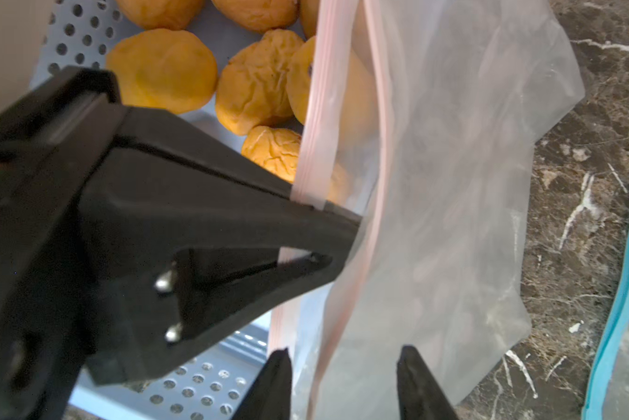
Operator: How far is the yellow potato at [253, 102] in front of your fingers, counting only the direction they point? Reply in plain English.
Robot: The fingertips would draw even with the yellow potato at [253, 102] after a forward move of 17.3 cm.
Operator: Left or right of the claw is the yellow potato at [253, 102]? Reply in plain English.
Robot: Horizontally, the yellow potato at [253, 102] is offset from the gripper to the left.
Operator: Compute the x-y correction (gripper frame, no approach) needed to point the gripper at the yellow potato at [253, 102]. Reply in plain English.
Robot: To center the yellow potato at [253, 102] on the tool axis, the gripper moves 7.0 cm left and 3.6 cm up.
